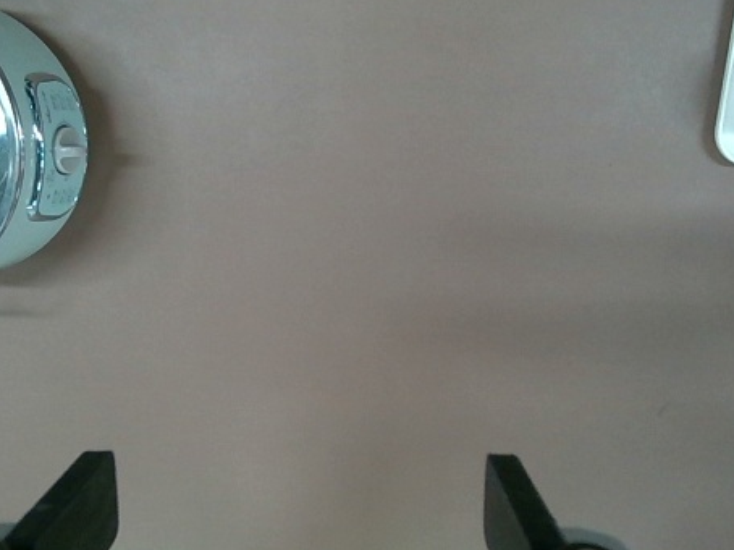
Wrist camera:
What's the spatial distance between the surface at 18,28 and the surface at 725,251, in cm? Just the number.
68.3
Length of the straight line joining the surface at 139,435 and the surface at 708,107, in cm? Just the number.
65.1
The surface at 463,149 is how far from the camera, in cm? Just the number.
59.6
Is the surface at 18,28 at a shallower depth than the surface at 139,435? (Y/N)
Y
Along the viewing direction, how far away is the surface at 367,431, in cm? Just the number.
65.7
